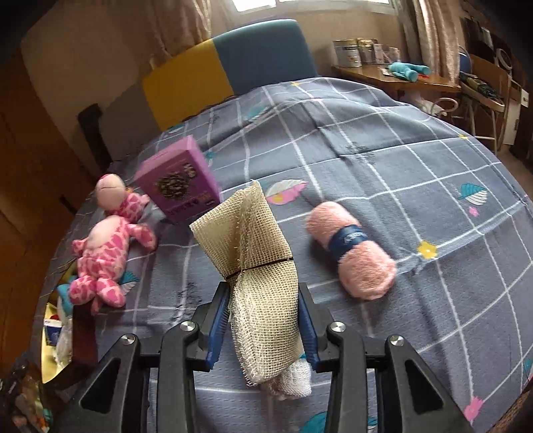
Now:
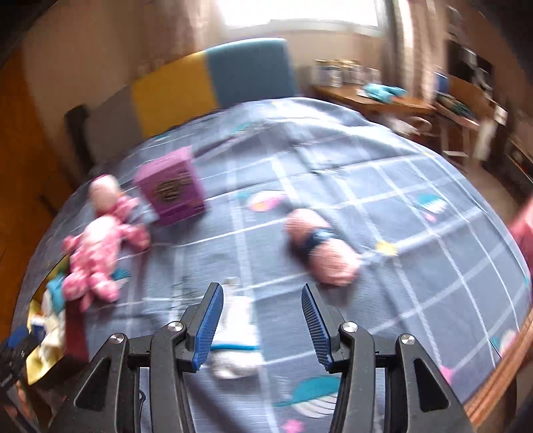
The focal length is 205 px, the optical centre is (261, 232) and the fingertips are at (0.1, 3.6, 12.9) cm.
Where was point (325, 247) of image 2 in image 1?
[354, 251]
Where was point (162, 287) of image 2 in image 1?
[167, 294]
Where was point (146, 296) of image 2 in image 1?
[151, 304]
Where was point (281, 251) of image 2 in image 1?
[303, 254]
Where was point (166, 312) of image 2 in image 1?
[170, 323]
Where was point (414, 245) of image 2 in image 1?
[458, 247]
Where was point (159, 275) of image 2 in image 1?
[165, 280]
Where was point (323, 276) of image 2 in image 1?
[353, 288]
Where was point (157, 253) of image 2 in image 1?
[165, 255]
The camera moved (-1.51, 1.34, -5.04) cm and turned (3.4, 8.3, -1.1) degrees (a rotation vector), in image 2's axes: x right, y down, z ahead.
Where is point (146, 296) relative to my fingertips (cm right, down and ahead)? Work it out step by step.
Match in image 1: (151, 304)
Lens distortion: large, but it mostly cancels out here
With the camera's turn undone = (151, 304) rotated by (-3.4, -8.3, 1.1) degrees = (104, 323)
Parallax in x = 104 - 146 = -42 px
Pixels from centre = 104 - 261 = -157 px
Depth = (focal length × move right - pixels from centre × move ahead) / parallax = (205 × (-1.51) - (-157) × (-5.04)) / (-42) = (-309.55 - 791.28) / (-42) = -1100.83 / (-42) = 26.2 cm
Right of the camera ≈ -17.3 cm
Down from the camera ≈ 9.5 cm
Offset = (right, down, depth) - fingertips = (-17.3, 9.5, 26.2) - (0.1, 3.6, 12.9) = (-17.4, 5.9, 13.3) cm
If I closed now, would that point be between the fingertips? no
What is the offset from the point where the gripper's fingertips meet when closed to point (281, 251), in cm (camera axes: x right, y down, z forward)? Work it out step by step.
Match in image 1: (303, 254)
Lens distortion: small
With the camera's turn undone = (303, 254) rotated by (-3.4, -8.3, 1.1) degrees = (272, 266)
Parallax in y = 266 - 251 = 15 px
Pixels from centre = 266 - 232 = 34 px
Depth = (focal length × move down - pixels from centre × move ahead) / parallax = (205 × 1.34 - 34 × (-5.04)) / 15 = (274.7 - (-171.36)) / 15 = 446.06 / 15 = 29.7 cm
Right of the camera = (x - centre x) × depth / focal length = (281 - 261) × 29.7 / 205 = 2.9 cm
Down from the camera = (y - centre y) × depth / focal length = (251 - 232) × 29.7 / 205 = 2.8 cm
Offset = (right, down, depth) - fingertips = (2.9, 2.8, 29.7) - (0.1, 3.6, 12.9) = (2.8, -0.8, 16.8) cm
If I closed now, would that point be between the fingertips? no
